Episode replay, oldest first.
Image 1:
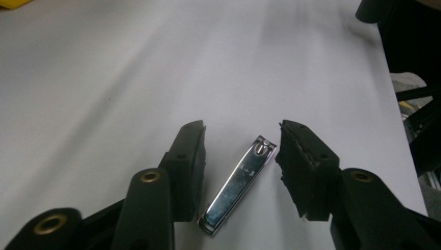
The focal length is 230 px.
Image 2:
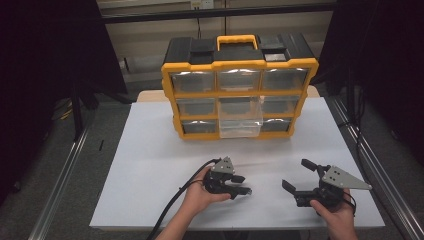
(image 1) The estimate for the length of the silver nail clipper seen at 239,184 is 2.3 inches.
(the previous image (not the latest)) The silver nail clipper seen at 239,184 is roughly 0.4 inches across.
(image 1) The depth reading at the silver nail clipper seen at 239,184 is 4.5 inches.
